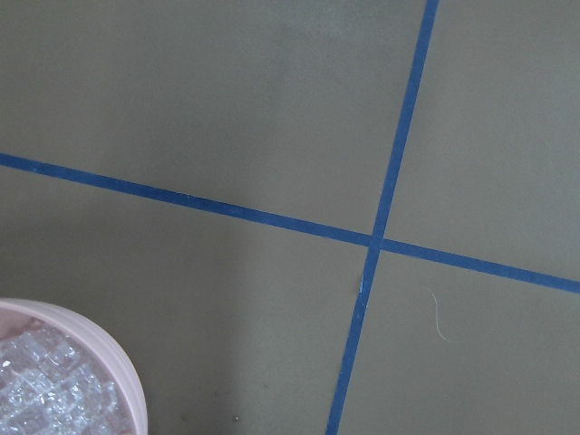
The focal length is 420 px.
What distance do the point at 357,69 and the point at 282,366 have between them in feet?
0.84

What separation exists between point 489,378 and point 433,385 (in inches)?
1.93

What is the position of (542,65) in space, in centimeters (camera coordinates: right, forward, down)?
(21.4, 35.6, -12.8)

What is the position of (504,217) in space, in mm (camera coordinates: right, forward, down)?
(181, 357, 2)

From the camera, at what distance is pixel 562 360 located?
36.0 cm

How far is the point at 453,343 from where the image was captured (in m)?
0.36

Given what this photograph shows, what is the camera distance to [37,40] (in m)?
0.34

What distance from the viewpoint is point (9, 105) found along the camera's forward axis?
34.4 cm

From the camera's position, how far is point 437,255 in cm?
35.5

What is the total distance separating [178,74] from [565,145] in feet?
1.10

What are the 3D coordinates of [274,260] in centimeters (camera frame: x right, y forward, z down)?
(-1.4, 35.2, 3.7)

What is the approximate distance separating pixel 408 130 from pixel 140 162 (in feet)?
0.74

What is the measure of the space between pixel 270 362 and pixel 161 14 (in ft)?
1.00

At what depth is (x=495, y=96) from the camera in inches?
13.97

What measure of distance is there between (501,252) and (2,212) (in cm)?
42.0

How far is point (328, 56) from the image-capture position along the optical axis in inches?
13.80

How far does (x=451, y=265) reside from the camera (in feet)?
1.17

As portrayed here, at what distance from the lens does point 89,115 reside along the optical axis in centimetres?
34.6
